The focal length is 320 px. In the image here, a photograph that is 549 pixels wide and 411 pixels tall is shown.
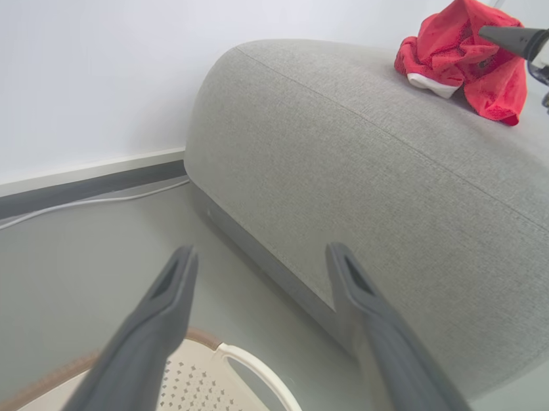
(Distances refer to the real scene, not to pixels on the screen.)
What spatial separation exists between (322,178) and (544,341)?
0.902ft

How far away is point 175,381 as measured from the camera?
31.9 centimetres

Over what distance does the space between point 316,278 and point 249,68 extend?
303 mm

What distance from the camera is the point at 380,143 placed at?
35.3 cm

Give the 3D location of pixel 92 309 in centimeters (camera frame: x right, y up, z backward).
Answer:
(-26.0, -14.9, -44.2)

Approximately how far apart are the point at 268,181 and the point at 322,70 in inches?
6.27

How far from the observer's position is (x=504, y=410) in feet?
1.671

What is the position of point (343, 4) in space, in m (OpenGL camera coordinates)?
(0.166, 0.487, -0.802)

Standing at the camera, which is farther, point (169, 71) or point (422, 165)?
point (169, 71)

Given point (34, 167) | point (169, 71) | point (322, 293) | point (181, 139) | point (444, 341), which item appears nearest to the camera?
point (444, 341)

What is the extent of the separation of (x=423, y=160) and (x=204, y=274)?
39.2 cm

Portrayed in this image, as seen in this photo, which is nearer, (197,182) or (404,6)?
(197,182)

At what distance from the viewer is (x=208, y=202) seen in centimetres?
56.3

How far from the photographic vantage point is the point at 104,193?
2.094 feet

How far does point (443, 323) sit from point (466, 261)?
0.240 ft

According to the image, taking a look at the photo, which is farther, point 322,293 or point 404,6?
point 404,6

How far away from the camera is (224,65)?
484 millimetres

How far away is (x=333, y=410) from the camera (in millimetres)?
433

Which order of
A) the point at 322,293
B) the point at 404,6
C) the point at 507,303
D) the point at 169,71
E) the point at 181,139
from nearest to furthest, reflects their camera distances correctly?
the point at 507,303 < the point at 322,293 < the point at 169,71 < the point at 181,139 < the point at 404,6

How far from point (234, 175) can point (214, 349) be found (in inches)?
10.51

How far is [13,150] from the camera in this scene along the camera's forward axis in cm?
48.4

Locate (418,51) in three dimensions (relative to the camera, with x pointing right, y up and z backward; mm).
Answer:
(184, 197, -420)

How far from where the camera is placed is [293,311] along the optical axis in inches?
21.72
